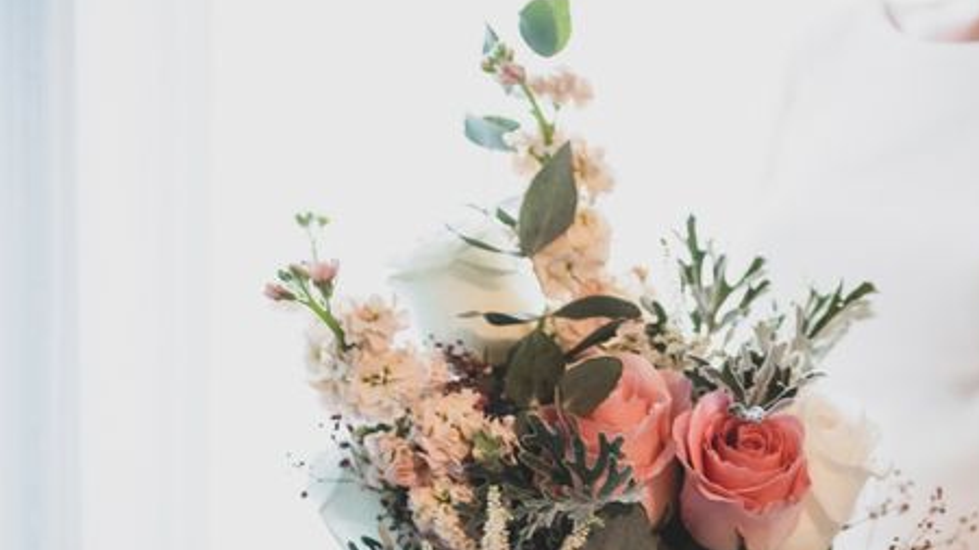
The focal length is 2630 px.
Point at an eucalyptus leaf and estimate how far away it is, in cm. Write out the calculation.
Position in the image: (549, 203)
Opposite edges: (529, 255), (568, 144)
Span in pixels = sqrt((568 - 529)^2 + (255 - 144)^2) = 118 px
Real span ≈ 4.2 cm
Depth = focal length * real span / span in pixels = 2630 * 4.2 / 118 = 93.6 cm
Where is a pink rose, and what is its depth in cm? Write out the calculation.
Position in the image: (642, 427)
Opposite edges: (634, 355), (655, 522)
Span in pixels = sqrt((655 - 634)^2 + (522 - 355)^2) = 168 px
Real span ≈ 6.2 cm
Depth = focal length * real span / span in pixels = 2630 * 6.2 / 168 = 97.1 cm
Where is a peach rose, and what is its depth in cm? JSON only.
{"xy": [740, 477], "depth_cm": 94.8}
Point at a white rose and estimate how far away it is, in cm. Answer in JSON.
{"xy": [829, 475], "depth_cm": 99.6}
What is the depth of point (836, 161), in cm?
136.6
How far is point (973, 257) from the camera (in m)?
1.24
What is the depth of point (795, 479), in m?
0.96
